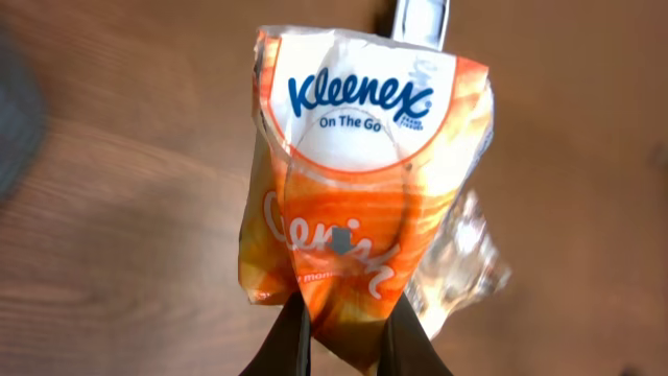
What's the spatial distance between the surface at <88, 44> and the surface at <76, 255> (mm)? Use a full sentence.
Answer: A straight line from the surface at <88, 44> to the surface at <76, 255> would be 229 millimetres long.
The surface at <245, 144> vs the surface at <329, 276>, which is nearer the lens? Use a full sentence.
Answer: Checking the surface at <245, 144> against the surface at <329, 276>, the one with less depth is the surface at <329, 276>.
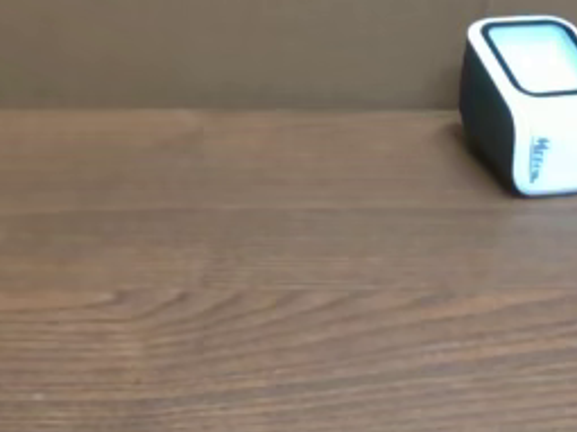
What's the spatial distance between the surface at <73, 1> and the surface at <175, 426> (mm)? Use a full sentence.
Answer: A straight line from the surface at <73, 1> to the surface at <175, 426> would be 411 millimetres long.
The surface at <168, 326> vs the surface at <347, 66>, which is nearer the lens? Use a full sentence.
Answer: Checking the surface at <168, 326> against the surface at <347, 66>, the one with less depth is the surface at <168, 326>.
